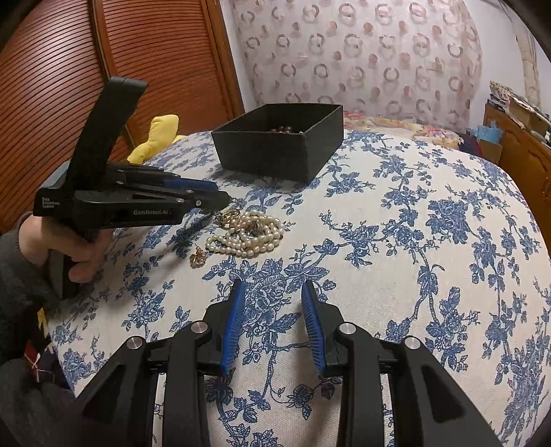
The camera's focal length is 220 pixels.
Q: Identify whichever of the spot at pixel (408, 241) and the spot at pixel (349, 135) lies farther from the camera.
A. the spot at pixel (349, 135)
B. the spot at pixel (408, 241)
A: A.
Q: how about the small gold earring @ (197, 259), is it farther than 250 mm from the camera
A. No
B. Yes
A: A.
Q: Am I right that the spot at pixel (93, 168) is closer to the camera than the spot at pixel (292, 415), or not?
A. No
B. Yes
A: A.
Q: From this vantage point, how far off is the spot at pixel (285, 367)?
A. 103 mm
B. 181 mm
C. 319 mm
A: A.
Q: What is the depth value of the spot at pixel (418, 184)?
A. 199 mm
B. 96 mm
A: A.
